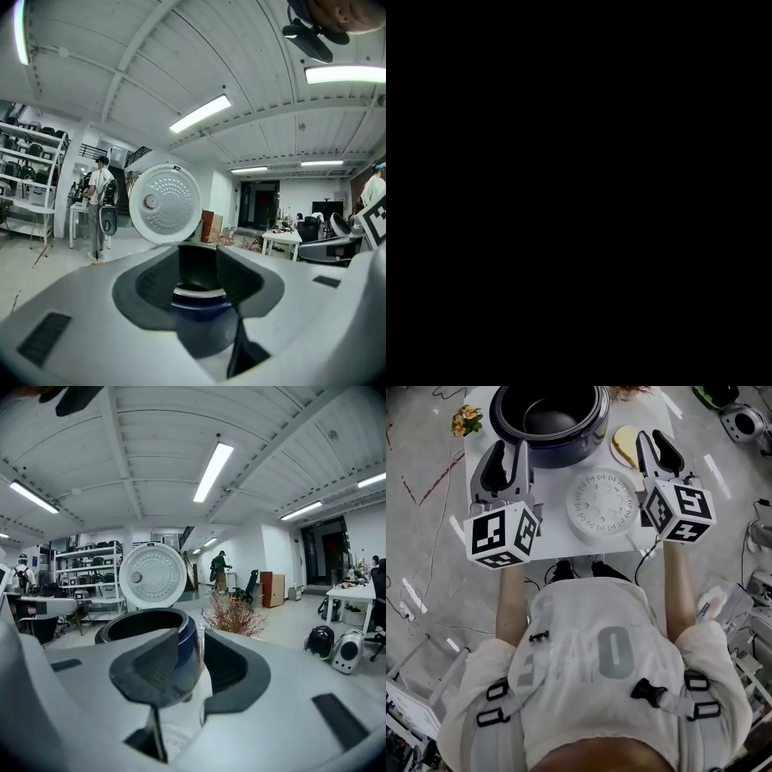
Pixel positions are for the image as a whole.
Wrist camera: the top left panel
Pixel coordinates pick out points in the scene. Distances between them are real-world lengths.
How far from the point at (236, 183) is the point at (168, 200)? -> 4.85 m
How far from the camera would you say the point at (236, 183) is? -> 4.77 m
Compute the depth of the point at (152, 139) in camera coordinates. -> 3.05 m
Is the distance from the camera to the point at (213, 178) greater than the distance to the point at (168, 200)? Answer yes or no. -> yes
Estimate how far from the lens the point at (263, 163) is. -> 3.20 m
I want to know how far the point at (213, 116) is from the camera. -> 1.97 m
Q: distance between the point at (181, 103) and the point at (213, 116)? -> 0.66 m
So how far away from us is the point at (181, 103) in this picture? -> 1.74 m
